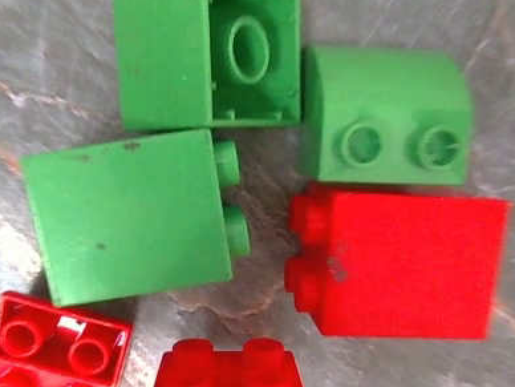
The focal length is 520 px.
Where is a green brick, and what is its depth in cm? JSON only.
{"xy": [132, 221], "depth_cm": 10.6}
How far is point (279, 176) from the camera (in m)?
0.136
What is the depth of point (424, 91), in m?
0.108
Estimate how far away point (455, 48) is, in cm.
13.1
